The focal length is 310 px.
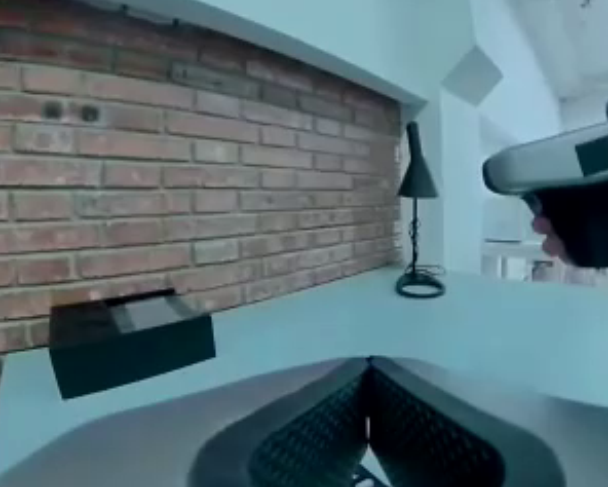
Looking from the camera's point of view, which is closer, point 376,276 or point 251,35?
point 251,35

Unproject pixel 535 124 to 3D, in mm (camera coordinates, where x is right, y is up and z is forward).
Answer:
(2442, 1256, 2554)

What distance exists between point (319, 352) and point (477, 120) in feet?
4.32

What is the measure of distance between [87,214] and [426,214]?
103.8 centimetres

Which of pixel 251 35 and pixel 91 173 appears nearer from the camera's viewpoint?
pixel 91 173

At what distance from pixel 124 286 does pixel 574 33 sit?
4.70m

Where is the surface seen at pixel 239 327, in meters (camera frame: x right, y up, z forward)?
(-0.137, -0.176, 0.656)

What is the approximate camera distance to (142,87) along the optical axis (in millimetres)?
581

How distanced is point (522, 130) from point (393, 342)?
2649 millimetres

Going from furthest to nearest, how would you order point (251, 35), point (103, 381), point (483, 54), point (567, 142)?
1. point (483, 54)
2. point (251, 35)
3. point (103, 381)
4. point (567, 142)

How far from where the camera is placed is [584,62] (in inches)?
111.14

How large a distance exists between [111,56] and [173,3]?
16.2cm

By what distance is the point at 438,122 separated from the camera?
1032 millimetres

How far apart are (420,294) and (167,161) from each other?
2.225 ft

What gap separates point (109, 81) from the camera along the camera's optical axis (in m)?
0.54

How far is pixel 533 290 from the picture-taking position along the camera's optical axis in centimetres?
70.8

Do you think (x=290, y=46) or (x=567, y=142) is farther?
(x=290, y=46)

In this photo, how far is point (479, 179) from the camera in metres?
1.27

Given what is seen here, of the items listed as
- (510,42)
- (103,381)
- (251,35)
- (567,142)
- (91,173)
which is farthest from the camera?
(510,42)

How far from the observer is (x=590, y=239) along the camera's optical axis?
0.479 feet

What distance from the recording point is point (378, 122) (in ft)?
3.48

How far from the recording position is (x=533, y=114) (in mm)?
2503

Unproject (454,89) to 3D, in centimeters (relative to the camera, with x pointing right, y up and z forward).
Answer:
(60.3, 63.2, 106.2)
